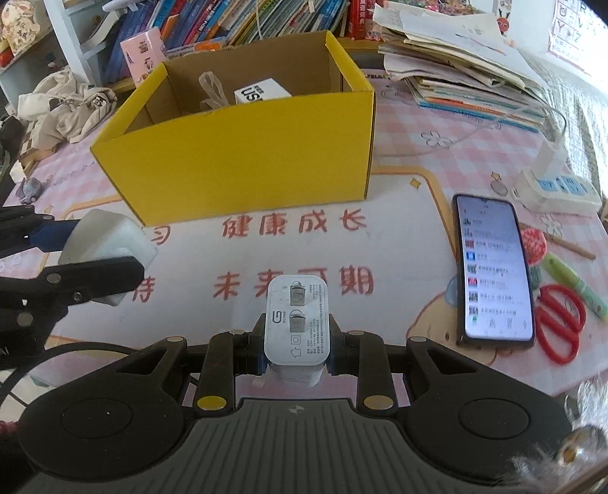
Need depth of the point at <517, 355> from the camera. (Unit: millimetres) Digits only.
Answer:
177
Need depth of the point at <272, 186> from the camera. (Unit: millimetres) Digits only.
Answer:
255
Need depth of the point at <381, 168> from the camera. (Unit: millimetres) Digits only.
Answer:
305
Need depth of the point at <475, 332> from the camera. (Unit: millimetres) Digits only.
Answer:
184
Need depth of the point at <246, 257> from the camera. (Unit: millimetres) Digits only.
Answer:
257
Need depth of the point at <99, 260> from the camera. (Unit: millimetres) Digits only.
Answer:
108
